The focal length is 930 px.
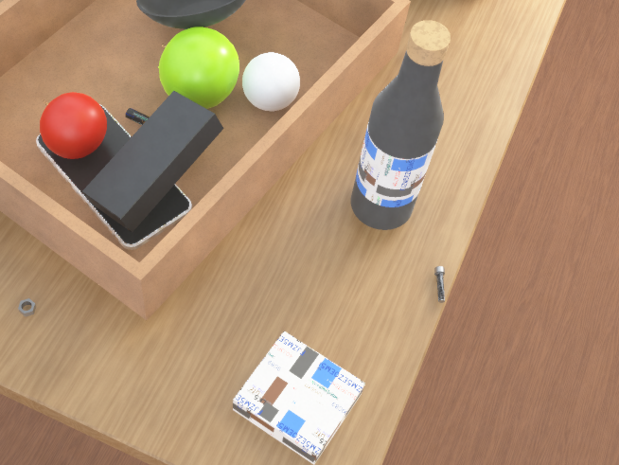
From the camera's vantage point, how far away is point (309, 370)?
2.505 feet

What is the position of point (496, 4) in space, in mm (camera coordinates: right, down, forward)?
(207, -253, 1033)

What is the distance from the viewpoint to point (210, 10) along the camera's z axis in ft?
2.84

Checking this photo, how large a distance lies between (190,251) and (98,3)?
341 millimetres

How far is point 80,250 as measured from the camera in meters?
0.78

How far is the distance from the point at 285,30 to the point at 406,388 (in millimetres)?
410

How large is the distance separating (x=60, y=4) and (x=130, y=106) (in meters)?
0.13

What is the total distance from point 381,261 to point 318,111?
154 mm

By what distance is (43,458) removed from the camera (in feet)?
4.38

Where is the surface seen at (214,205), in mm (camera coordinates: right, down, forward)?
(-80, -23, 780)

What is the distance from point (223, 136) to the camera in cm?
90.4

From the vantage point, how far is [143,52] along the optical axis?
950mm

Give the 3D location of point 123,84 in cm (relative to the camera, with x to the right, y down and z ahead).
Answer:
(-18.7, -14.8, 92.6)

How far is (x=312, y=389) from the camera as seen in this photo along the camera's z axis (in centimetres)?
75.5

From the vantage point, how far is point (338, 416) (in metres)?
0.75

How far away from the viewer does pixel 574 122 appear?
1745 mm
